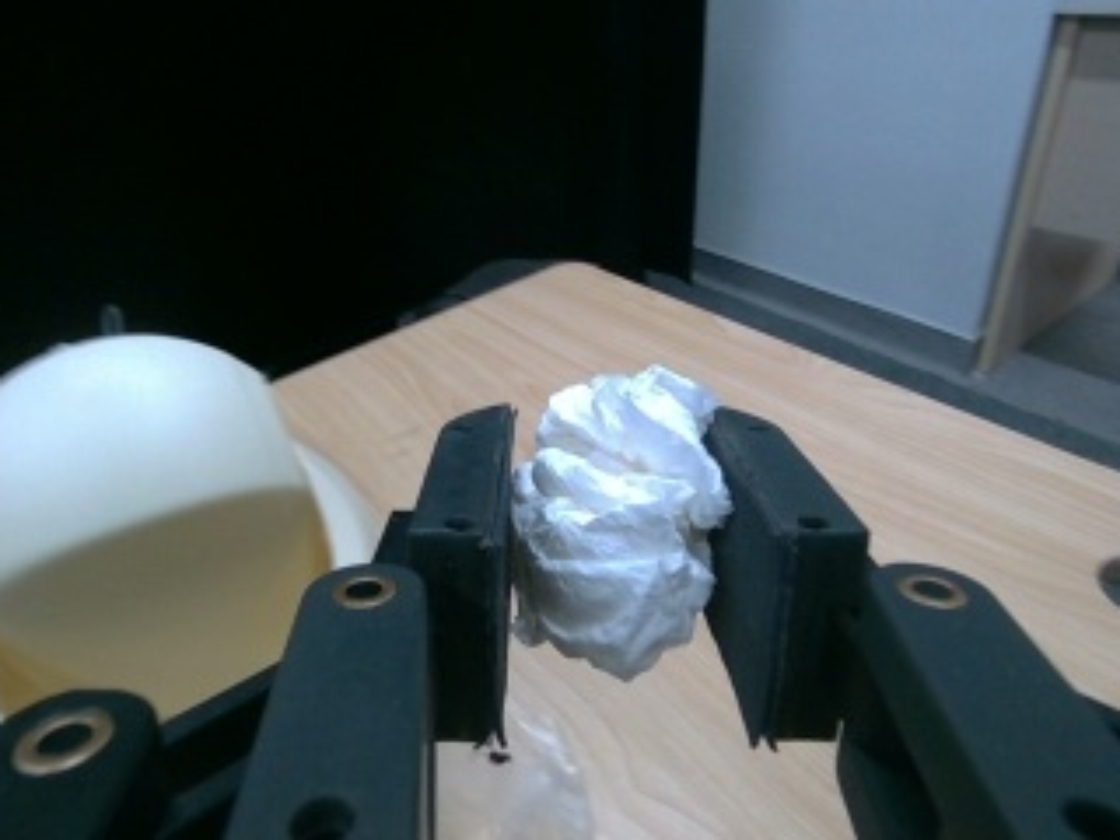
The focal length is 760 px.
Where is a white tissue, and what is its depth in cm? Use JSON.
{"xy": [621, 498], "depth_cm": 8.8}
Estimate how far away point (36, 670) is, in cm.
21.0
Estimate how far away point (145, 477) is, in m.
0.200
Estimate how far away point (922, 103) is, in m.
1.394
